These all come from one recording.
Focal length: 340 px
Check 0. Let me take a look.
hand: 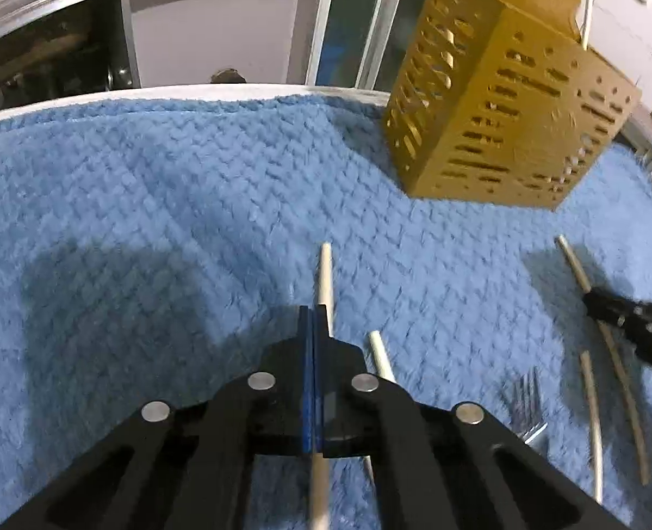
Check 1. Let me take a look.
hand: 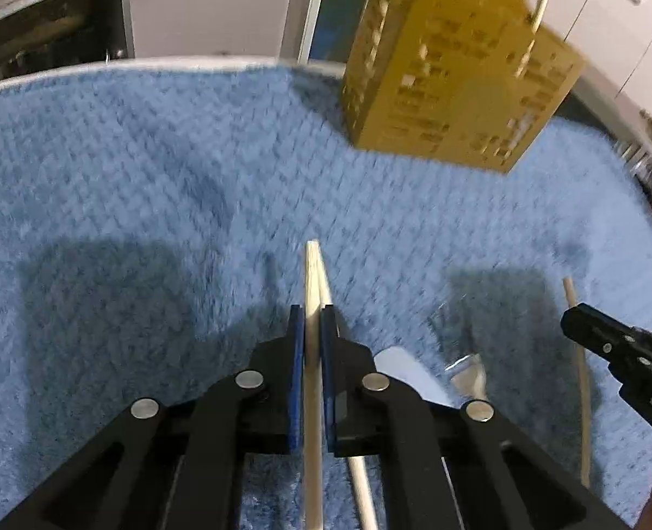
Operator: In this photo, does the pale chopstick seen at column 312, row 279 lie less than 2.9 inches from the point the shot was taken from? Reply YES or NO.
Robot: NO
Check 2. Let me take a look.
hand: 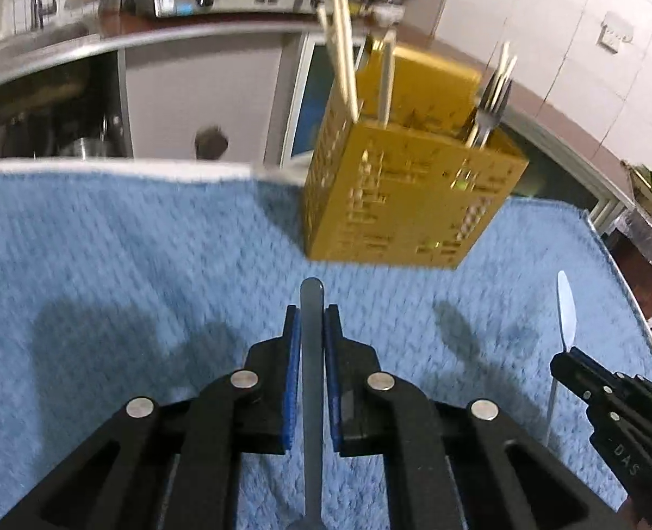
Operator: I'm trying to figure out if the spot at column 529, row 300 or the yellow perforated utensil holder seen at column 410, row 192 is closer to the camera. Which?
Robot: It's the yellow perforated utensil holder seen at column 410, row 192.
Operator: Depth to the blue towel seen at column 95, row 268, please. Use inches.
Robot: 8.4 inches or so.
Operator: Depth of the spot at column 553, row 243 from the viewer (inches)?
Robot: Looks like 15.7 inches.
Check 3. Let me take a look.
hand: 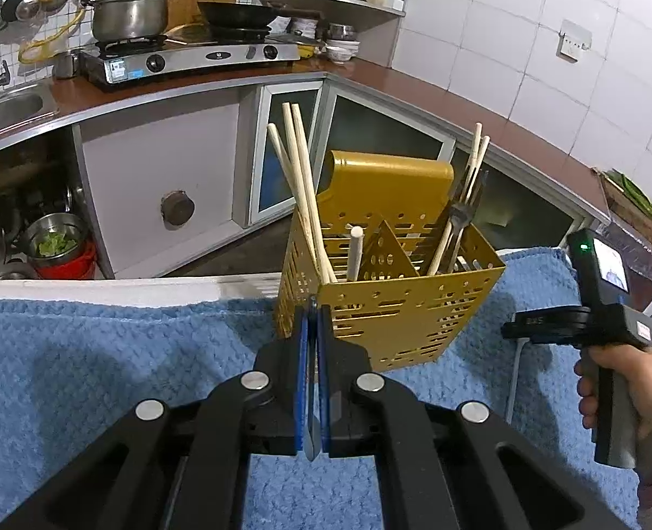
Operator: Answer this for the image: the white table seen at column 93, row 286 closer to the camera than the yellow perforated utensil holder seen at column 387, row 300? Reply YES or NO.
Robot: NO
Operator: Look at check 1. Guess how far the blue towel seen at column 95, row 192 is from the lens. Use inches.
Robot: Somewhere near 6.3 inches.
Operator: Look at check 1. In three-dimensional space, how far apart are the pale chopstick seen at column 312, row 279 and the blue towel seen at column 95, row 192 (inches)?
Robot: Around 5.5 inches, point to point.
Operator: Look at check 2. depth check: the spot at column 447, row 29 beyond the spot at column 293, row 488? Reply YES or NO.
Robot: YES
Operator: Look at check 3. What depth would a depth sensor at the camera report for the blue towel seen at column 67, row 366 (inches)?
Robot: Looks like 8.4 inches.
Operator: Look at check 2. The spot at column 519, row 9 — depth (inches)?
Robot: 38.6 inches or so.
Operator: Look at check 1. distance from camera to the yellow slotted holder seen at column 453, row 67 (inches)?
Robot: Around 6.5 inches.
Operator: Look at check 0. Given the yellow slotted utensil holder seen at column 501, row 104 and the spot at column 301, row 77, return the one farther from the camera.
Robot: The spot at column 301, row 77 is deeper.
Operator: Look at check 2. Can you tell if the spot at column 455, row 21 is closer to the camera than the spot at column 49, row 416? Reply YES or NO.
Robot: NO
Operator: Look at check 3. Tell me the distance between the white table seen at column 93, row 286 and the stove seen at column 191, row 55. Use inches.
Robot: About 30.4 inches.
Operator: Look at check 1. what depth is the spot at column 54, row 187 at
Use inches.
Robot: Roughly 6.0 inches.
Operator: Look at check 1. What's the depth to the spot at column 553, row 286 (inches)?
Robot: Estimated at 8.3 inches.
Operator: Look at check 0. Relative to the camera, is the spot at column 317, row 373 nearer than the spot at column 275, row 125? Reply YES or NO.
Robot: YES
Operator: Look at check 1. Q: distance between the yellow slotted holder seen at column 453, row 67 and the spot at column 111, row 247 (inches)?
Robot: approx 8.7 inches
